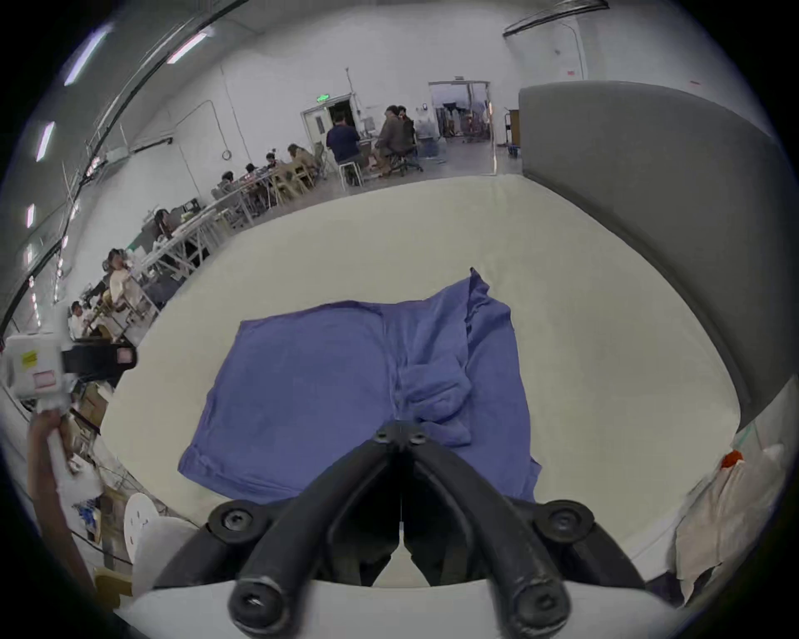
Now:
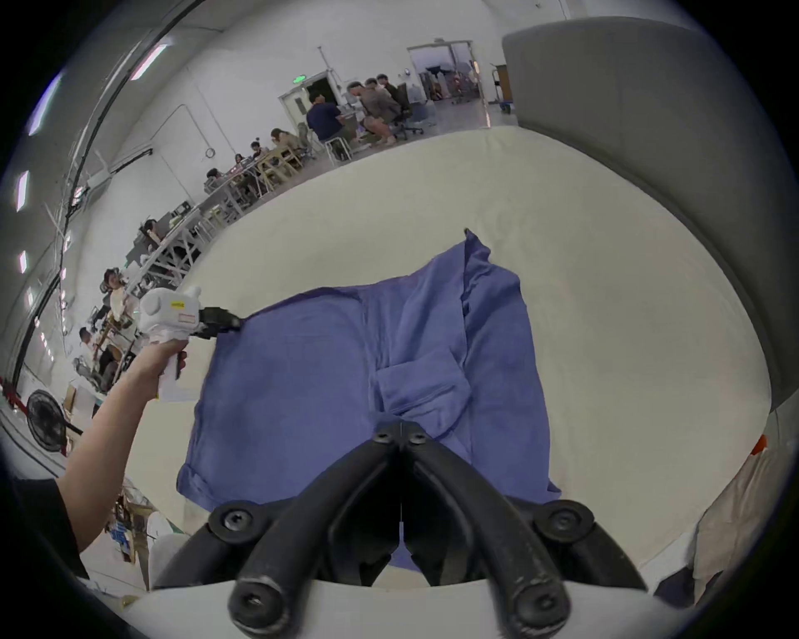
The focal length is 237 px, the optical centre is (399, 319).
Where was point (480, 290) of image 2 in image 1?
[480, 315]
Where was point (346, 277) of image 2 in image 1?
[367, 295]
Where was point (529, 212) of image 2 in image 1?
[523, 257]
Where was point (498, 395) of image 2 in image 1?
[491, 392]
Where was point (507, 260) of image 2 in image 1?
[502, 297]
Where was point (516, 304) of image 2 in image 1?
[507, 328]
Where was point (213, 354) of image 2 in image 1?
[231, 348]
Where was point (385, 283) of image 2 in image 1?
[403, 304]
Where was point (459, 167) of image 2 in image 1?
[467, 212]
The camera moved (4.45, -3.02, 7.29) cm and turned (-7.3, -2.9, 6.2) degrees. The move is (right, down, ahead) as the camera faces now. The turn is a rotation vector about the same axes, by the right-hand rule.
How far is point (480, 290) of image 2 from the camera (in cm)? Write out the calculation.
Same point in image 1: (480, 315)
Lens distortion: small
Corrected for the turn = (480, 315) rotated by (7.3, 2.9, -6.2) degrees = (492, 275)
Disparity in y = 275 − 290 = -15 px
Pixels from centre = 275 − 319 = -44 px
Depth = (focal length × move down − pixels from centre × move ahead) / disparity = (237 × (-3.02) − (-44) × 7.29) / (-15) = (-715.74 − (-320.76)) / (-15) = -394.98 / (-15) = 26.3 cm
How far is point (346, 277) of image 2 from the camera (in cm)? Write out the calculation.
Same point in image 1: (367, 295)
Lens distortion: small
Corrected for the turn = (367, 295) rotated by (7.3, 2.9, -6.2) degrees = (375, 267)
Disparity in x = 375 − 346 = 29 px
Pixels from centre = 375 − 399 = -24 px
Depth = (focal length × move right − pixels from centre × move ahead) / disparity = (237 × 4.45 − (-24) × 7.29) / 29 = (1054.65 − (-174.96)) / 29 = 1229.61 / 29 = 42.4 cm
